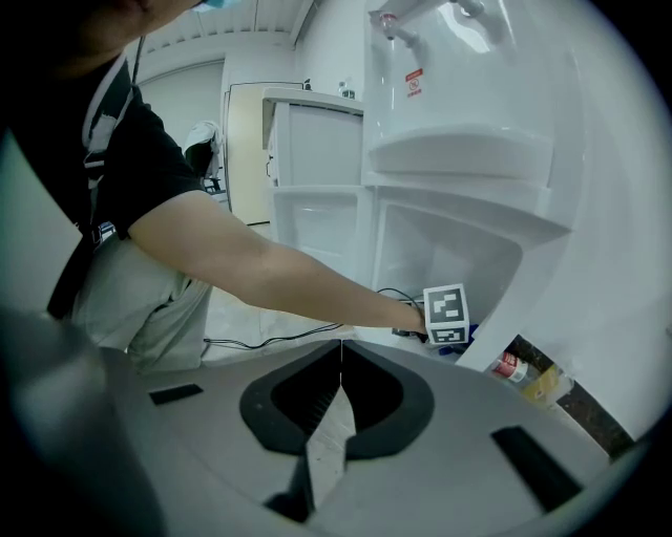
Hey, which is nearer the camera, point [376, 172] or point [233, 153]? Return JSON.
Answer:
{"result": "point [376, 172]"}
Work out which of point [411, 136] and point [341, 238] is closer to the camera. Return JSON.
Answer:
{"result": "point [411, 136]"}
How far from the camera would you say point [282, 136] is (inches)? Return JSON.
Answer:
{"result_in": 20.8}
